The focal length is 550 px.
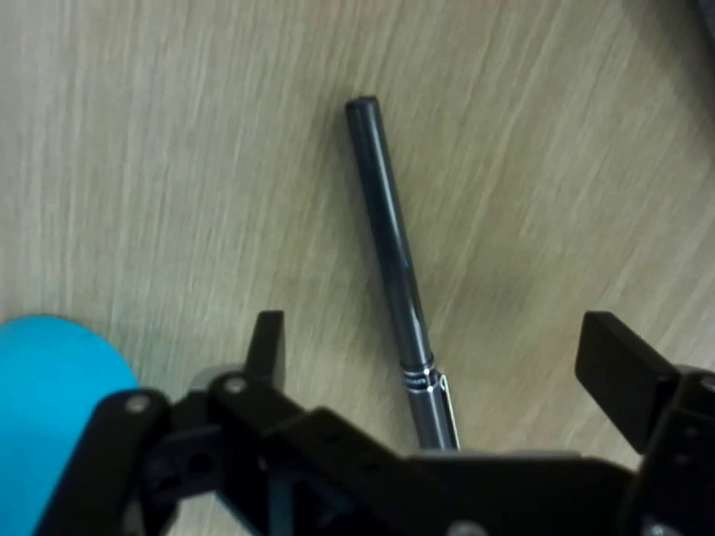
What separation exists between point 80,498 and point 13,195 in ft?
0.38

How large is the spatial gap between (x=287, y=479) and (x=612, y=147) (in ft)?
0.39

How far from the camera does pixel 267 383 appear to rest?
0.12m

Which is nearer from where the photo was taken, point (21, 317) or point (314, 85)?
point (314, 85)

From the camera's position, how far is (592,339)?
0.511 feet

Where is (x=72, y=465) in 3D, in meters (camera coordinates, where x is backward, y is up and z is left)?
(-0.089, -0.033, 0.047)

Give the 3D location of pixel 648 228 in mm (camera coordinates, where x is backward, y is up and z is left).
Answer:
(-158, 11, -81)

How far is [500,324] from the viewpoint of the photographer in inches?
6.75

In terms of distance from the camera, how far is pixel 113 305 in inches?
6.87

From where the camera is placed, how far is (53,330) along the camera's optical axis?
169 millimetres

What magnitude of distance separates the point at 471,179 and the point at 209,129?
0.07 m

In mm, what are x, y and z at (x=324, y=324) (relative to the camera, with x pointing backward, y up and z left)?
(-174, -18, 11)

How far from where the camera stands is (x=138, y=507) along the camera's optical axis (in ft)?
0.28

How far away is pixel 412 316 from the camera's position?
161 mm

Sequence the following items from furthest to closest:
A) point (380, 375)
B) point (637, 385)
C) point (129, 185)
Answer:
point (380, 375)
point (129, 185)
point (637, 385)

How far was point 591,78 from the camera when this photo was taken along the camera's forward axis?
0.14 m

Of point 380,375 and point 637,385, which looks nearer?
point 637,385

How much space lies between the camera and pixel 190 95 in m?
0.15

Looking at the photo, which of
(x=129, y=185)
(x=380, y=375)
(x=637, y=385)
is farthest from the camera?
(x=380, y=375)

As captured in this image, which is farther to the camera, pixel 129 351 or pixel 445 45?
pixel 129 351

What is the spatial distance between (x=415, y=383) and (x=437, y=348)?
0.046ft

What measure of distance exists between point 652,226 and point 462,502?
0.376 feet

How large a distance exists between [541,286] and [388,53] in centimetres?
8.0
